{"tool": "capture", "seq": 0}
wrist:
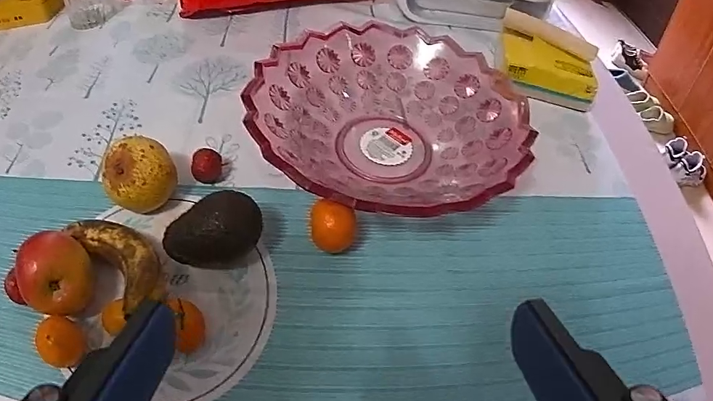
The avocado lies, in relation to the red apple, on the right side of it in the image.
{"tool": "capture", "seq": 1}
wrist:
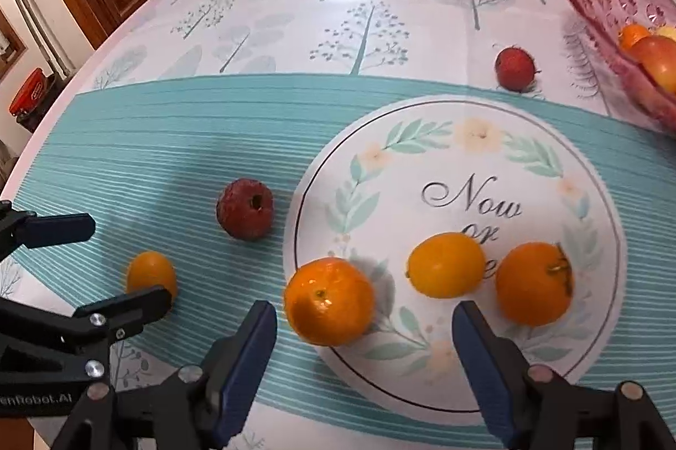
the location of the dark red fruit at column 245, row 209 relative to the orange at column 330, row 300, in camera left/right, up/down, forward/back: 4.8 cm to the left, 3.8 cm up and 3.3 cm forward
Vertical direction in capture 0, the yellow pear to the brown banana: down.
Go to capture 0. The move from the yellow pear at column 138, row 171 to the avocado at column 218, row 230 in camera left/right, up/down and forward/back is 7.9 cm to the right, 4.5 cm down and 2.2 cm back.
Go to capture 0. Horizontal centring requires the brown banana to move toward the right.
